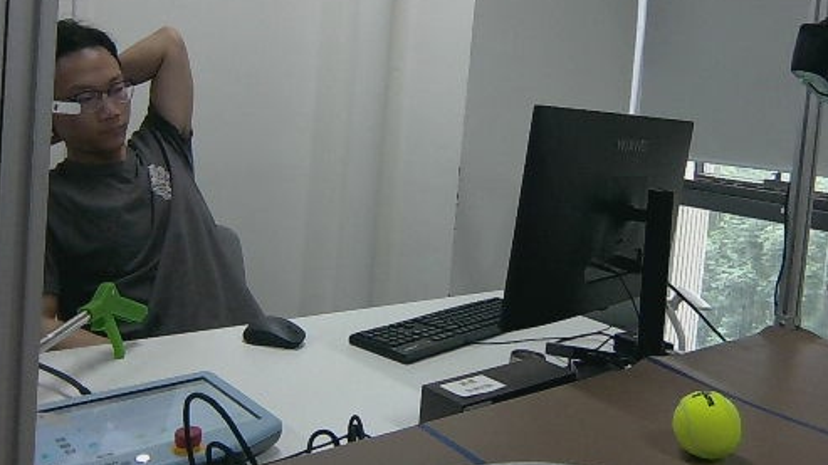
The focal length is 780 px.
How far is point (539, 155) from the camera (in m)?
1.055
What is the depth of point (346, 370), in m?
1.236
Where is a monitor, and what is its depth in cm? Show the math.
Position in the image: (593, 165)
Edges: (583, 312), (612, 113)
Apparent size = sqrt((612 - 583)^2 + (312 - 113)^2) = 201 px
Real size ≈ 31.4 cm
Distance from the camera = focal length * real size / apparent size = 780 * 31.4 / 201 = 121.9 cm
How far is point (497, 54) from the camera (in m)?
2.549
